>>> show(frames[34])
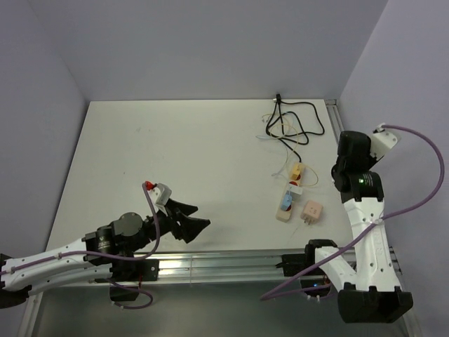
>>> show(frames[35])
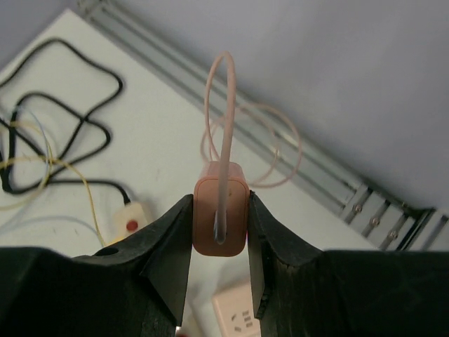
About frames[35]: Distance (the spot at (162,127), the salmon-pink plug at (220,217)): 34.4 cm.
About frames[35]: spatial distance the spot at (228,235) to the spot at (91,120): 40.9 cm.
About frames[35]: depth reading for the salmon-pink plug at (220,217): 13.1 cm.
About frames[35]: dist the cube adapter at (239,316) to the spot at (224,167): 24.4 cm.
